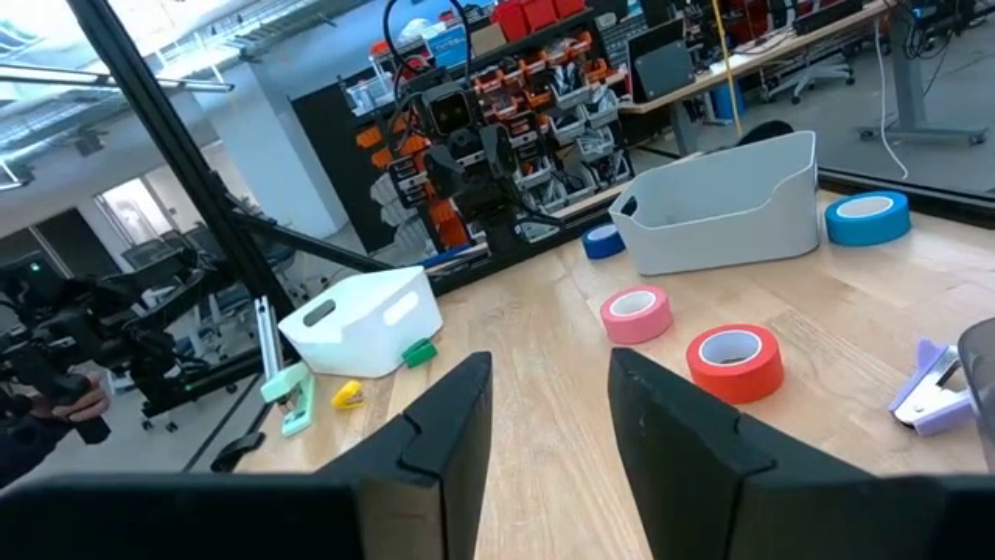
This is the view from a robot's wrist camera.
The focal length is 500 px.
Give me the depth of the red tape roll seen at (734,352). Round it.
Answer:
0.35 meters.
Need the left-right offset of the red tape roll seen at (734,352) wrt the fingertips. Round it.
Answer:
Right 0.15 meters.
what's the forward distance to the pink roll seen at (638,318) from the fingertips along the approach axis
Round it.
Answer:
0.30 meters.
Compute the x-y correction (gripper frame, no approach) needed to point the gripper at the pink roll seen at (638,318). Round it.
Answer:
Right 0.11 meters, down 0.13 meters.
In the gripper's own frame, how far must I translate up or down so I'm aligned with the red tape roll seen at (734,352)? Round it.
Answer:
Down 0.11 meters.
